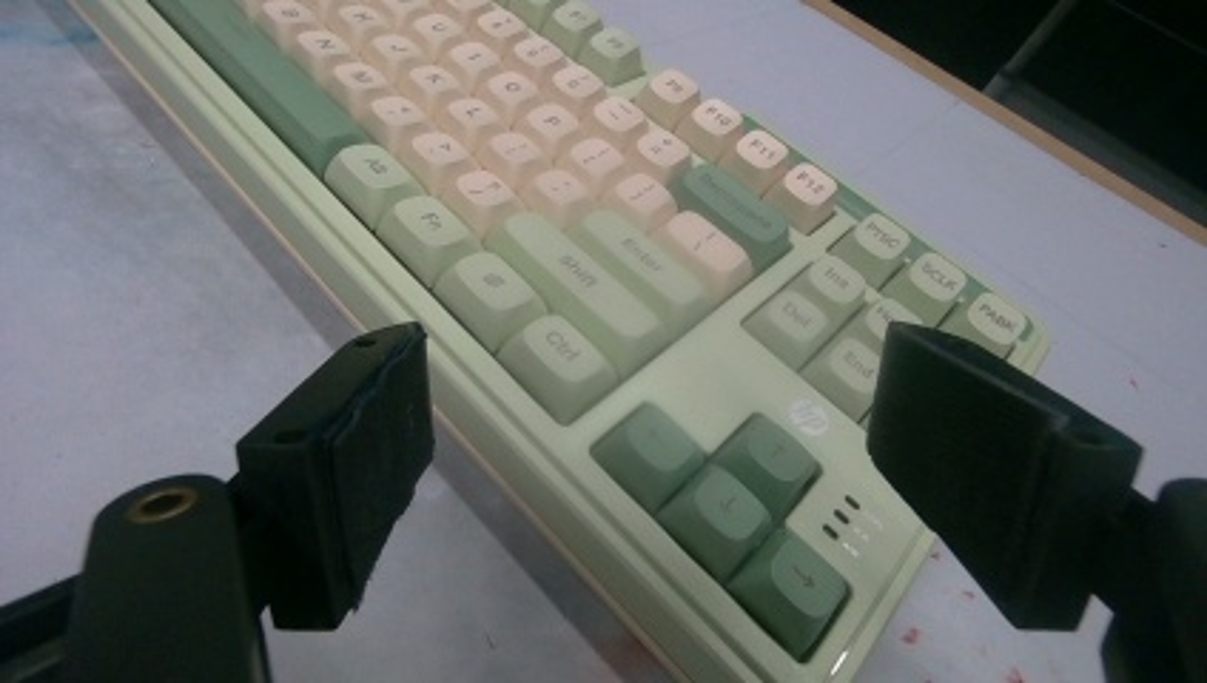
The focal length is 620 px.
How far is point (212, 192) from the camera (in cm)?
17.6
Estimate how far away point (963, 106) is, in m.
0.368
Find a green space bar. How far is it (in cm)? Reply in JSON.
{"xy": [269, 81], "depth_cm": 17.0}
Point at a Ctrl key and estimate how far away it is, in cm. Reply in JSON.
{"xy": [550, 359], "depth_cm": 13.5}
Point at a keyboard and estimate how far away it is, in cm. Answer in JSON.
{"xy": [522, 194], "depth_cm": 17.0}
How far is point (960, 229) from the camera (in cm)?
27.6
